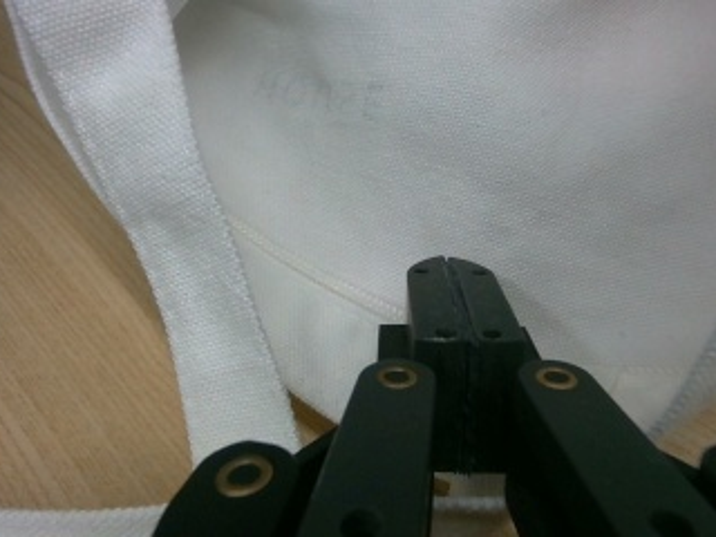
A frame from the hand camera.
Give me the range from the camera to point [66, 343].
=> 12.4 cm from the camera.
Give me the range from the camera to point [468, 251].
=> 10.4 cm from the camera.
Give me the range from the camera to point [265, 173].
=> 14.5 cm from the camera.
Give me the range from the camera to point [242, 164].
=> 14.8 cm from the camera.
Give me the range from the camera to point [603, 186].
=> 10.6 cm from the camera.
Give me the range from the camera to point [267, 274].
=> 12.8 cm from the camera.
